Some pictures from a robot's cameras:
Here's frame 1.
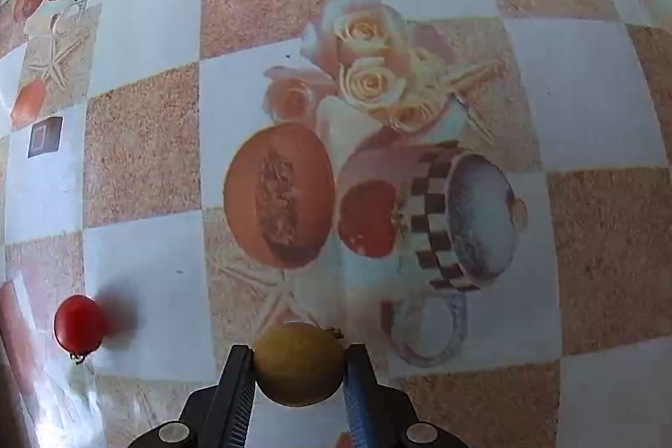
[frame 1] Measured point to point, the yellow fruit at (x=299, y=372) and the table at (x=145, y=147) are 0.113 meters apart.
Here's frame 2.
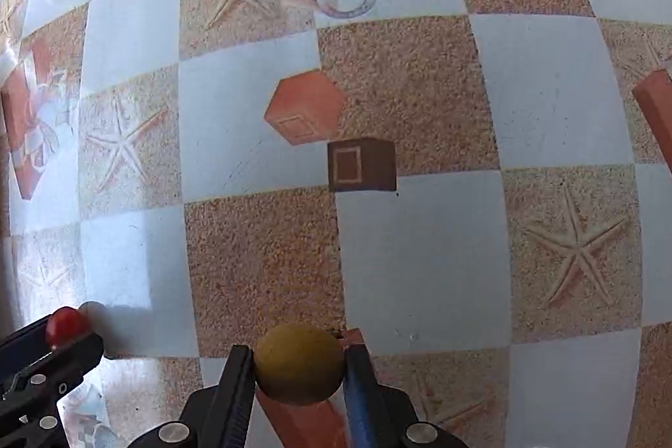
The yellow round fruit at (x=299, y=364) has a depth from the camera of 0.105 meters.
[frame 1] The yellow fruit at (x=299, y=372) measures 0.027 meters across.
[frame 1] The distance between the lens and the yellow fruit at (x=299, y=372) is 0.106 meters.
